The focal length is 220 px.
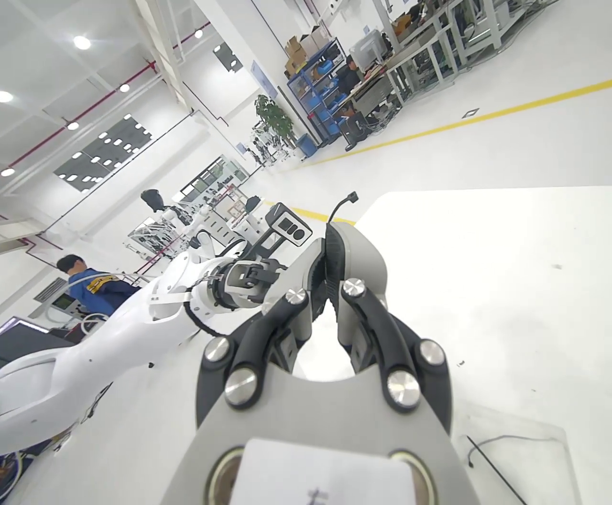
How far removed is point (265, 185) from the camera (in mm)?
5564

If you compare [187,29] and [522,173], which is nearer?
[522,173]

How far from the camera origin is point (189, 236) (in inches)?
104.82

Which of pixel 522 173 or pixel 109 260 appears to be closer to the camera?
pixel 522 173

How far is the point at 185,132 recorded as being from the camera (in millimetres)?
5792

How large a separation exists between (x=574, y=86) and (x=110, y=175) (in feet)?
26.544

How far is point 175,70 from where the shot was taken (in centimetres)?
503.1

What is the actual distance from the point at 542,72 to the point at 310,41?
3671mm

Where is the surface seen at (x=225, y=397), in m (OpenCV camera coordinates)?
(-0.026, 0.042, 0.056)

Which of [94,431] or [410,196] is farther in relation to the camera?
[94,431]

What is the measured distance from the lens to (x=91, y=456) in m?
2.108

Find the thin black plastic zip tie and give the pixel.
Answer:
(353, 195)

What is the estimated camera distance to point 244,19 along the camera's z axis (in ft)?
12.284

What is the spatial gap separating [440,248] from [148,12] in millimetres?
6395

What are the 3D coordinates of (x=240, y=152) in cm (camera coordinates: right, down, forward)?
(-241.6, -242.1, 612.1)

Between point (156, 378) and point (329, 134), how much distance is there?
4.841m

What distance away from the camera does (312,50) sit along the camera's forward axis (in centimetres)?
396.2

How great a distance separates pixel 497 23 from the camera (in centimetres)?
274.4
